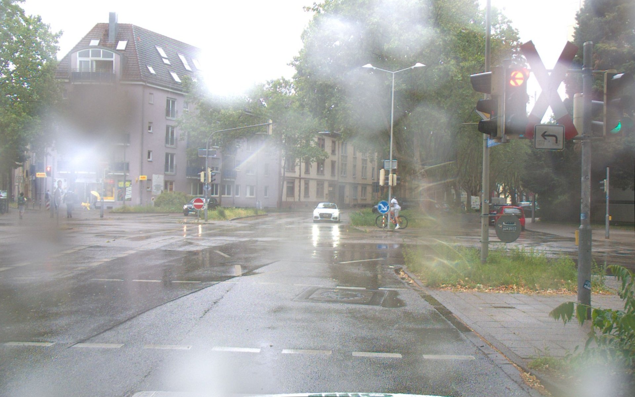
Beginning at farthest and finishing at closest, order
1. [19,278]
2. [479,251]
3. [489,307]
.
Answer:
[479,251], [19,278], [489,307]

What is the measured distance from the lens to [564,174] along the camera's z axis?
1627 inches

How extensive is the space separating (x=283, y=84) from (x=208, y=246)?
36573mm

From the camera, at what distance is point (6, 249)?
45.1 feet

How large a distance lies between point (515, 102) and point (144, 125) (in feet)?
166

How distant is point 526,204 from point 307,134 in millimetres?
58189

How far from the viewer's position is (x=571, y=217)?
142ft

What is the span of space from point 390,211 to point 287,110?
37.7 meters

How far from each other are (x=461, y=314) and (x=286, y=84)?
195ft

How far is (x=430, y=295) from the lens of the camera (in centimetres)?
925

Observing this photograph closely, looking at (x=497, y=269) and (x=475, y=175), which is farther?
(x=497, y=269)

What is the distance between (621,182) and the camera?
6.80 meters

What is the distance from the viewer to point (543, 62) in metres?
7.01

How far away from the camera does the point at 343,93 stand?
1350 inches

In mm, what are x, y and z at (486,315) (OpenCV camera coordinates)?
(2176, 1523, 7099)

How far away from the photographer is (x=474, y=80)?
23.8 feet

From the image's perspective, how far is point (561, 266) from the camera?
10.0 m

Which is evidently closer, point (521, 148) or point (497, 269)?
point (521, 148)

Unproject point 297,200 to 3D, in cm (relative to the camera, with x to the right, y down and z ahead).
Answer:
(-368, 72, 7663)

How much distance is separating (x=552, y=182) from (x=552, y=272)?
3303 centimetres

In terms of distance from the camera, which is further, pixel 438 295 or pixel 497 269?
pixel 497 269

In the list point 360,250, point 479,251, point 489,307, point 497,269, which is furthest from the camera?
point 360,250

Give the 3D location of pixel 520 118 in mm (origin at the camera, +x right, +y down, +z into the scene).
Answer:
(2618, -968, 7085)
